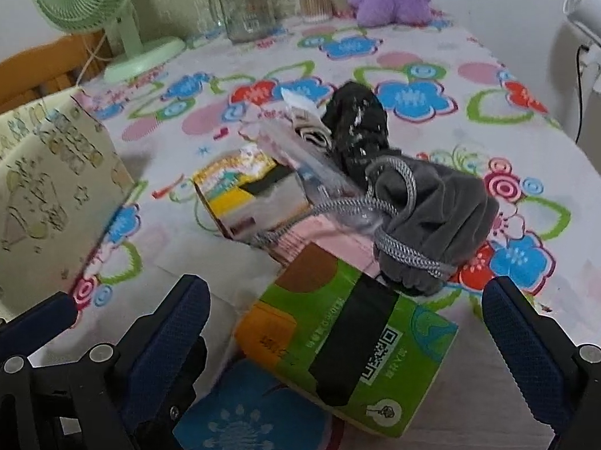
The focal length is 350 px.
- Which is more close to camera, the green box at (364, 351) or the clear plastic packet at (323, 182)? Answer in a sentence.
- The green box is nearer the lens.
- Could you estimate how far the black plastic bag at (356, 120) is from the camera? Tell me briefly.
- Approximately 209 millimeters.
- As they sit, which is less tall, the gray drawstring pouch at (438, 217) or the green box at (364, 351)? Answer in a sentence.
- It's the green box.
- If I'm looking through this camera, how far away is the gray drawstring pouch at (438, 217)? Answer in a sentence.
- It's roughly 142 millimeters from the lens.
